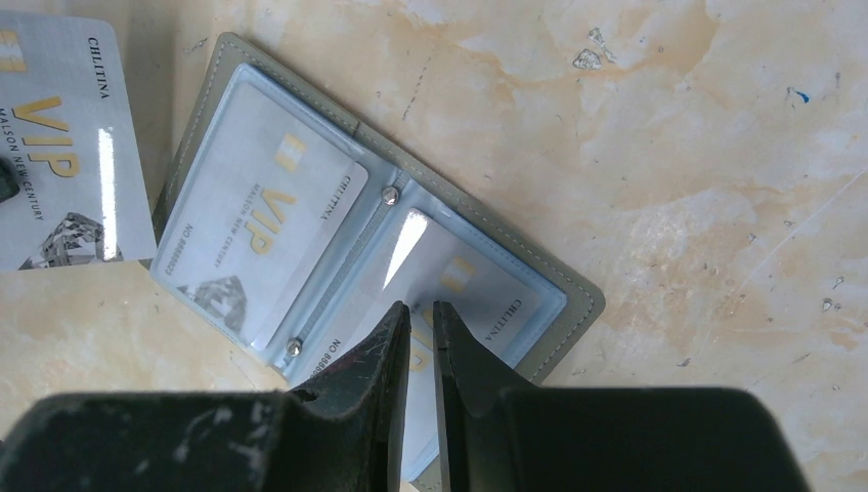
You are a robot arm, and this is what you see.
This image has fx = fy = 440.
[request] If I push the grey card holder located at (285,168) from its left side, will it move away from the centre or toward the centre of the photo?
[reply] toward the centre
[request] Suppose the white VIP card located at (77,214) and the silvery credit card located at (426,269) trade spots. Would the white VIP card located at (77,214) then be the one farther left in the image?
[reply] no
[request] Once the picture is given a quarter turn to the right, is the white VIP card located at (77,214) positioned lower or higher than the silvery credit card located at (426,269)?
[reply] higher
